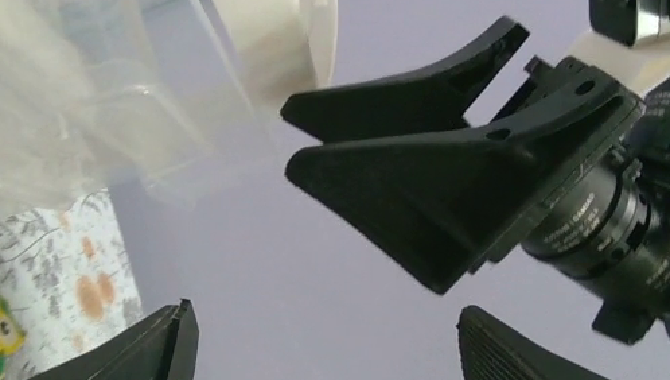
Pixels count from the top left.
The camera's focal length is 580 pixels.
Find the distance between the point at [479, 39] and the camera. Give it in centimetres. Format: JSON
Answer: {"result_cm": 29.2}
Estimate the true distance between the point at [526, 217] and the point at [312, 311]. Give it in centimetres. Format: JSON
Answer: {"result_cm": 45.7}
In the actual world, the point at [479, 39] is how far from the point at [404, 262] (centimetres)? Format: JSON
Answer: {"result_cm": 12.8}
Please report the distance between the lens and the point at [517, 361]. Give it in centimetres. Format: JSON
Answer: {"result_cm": 9.8}
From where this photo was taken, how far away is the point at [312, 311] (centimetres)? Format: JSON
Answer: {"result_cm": 64.7}
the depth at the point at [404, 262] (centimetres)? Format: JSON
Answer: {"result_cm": 22.9}
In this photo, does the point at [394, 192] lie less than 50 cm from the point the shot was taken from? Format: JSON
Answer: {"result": true}
